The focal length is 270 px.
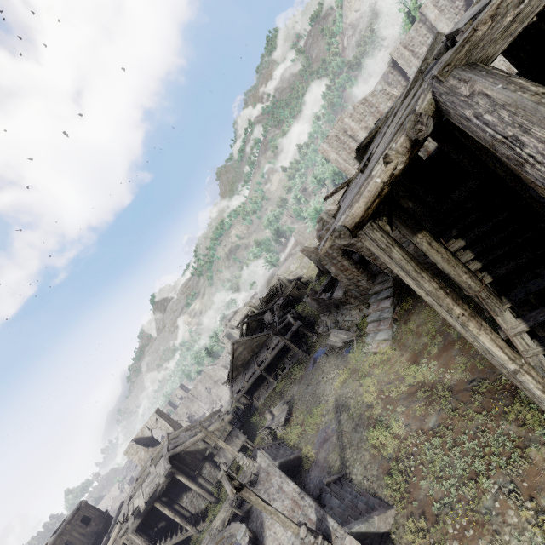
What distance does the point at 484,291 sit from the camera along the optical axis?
6570 millimetres

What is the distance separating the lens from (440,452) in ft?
34.3

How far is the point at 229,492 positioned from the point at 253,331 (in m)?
38.5

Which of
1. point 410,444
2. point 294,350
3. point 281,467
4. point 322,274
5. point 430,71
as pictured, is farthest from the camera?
point 322,274

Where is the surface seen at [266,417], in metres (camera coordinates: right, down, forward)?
(-0.50, 13.05, 24.50)

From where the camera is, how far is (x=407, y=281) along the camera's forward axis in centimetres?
484

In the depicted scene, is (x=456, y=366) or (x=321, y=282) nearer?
(x=456, y=366)

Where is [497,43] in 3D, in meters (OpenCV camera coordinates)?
(2.37, -2.41, 2.86)

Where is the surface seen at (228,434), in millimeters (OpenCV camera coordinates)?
(-4277, 15822, 26578)

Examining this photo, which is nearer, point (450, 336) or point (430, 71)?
point (430, 71)

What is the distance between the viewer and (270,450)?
19.6 m

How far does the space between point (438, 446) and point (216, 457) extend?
70.2 feet

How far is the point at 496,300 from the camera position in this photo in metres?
6.59

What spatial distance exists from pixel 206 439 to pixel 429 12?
50.2m

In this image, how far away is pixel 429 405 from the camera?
12.4m

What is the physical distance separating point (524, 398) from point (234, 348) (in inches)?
1074

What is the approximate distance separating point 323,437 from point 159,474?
15.1 m

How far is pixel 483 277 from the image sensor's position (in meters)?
7.06

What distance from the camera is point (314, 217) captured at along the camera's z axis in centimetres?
7269

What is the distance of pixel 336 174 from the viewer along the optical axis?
258 feet

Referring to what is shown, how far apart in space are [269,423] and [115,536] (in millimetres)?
13726

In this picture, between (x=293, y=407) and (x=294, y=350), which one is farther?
(x=294, y=350)

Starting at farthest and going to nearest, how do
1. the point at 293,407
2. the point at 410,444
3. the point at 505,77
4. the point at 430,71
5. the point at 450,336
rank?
the point at 293,407, the point at 450,336, the point at 410,444, the point at 430,71, the point at 505,77
